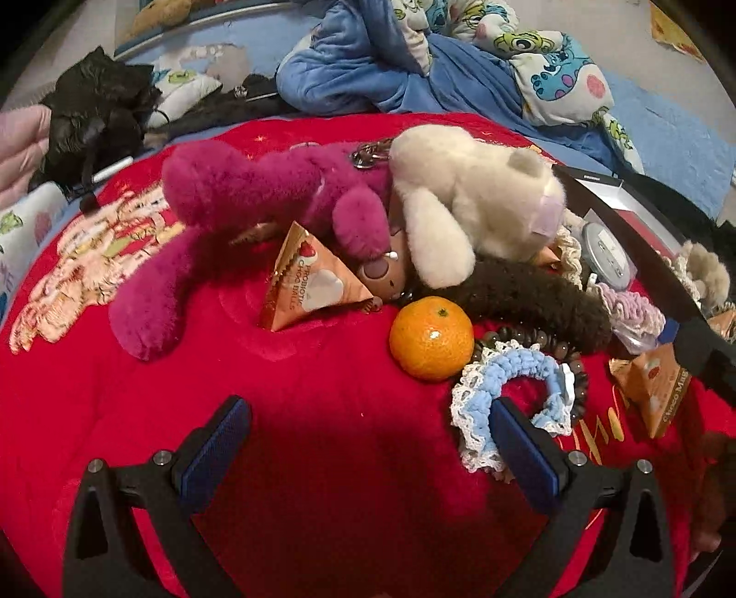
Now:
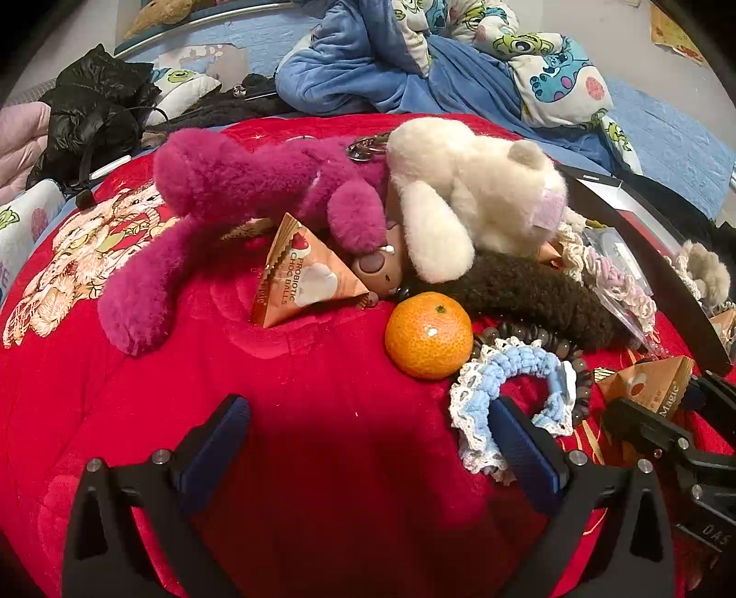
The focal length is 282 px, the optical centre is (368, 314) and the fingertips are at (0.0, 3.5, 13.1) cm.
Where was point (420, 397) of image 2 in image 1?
[422, 397]
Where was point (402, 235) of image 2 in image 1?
[405, 241]
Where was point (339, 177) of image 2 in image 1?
[343, 185]
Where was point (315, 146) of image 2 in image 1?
[319, 154]
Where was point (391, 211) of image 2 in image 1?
[394, 218]
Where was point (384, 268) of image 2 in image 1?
[388, 274]
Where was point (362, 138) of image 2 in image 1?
[365, 145]
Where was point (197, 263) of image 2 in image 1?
[205, 269]
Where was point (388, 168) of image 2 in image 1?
[391, 174]
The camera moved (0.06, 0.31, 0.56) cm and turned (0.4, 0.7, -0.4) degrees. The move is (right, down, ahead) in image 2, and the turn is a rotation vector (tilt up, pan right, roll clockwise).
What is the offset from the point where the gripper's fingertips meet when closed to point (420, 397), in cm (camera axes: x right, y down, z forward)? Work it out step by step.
Same point in image 1: (422, 397)
Lens distortion: small
With the camera's turn undone = (422, 397) rotated by (-0.4, -0.7, 0.4) degrees = (418, 399)
Parallax in x = 418 - 420 = -2 px, too small to triangulate
Depth by eye ≈ 11.0 cm
Right of the camera ≈ 2.1 cm
Down from the camera ≈ 3.4 cm
From the fingertips = (right, down, depth) - fingertips = (2.1, 3.4, 11.0) - (0.0, 3.5, 13.1) = (2.1, -0.1, -2.1) cm
Between the fingers? maybe
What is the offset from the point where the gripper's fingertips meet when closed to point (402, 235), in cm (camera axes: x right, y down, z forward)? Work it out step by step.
Same point in image 1: (405, 241)
Lens distortion: small
With the camera's turn undone = (405, 241) rotated by (-0.4, -0.7, 0.4) degrees = (402, 243)
Parallax in y = 243 - 235 = 8 px, too small to triangulate
Depth by eye ≈ 13.8 cm
Right of the camera = (x - centre x) * depth / focal length = (402 - 368) * 13.8 / 282 = 1.7 cm
Down from the camera = (y - centre y) * depth / focal length = (235 - 314) * 13.8 / 282 = -3.9 cm
From the fingertips = (right, down, depth) - fingertips = (1.7, -3.9, 13.8) - (0.0, 3.5, 13.1) = (1.7, -7.4, 0.7) cm
Between the fingers? no
